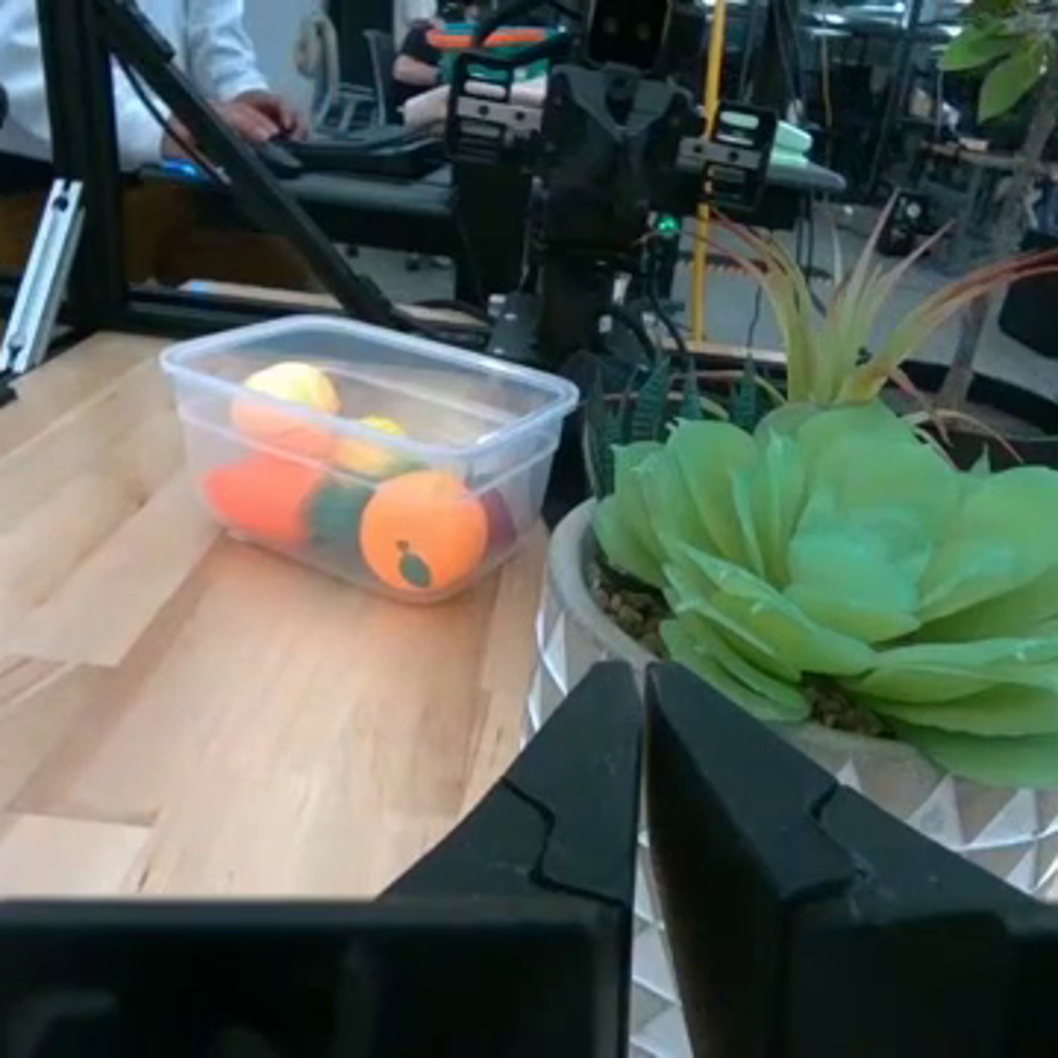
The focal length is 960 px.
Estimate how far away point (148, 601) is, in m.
0.404
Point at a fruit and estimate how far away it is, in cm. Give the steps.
Pixel: (427, 518)
Endpoints: (360, 531), (486, 531)
Apparent size = 486 - 360 = 126 px
Physical size ≈ 5.4 cm
Depth = focal length × physical size / apparent size = 960 × 5.4 / 126 = 41.1 cm
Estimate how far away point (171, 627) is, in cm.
39.1
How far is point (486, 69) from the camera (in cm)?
52.6
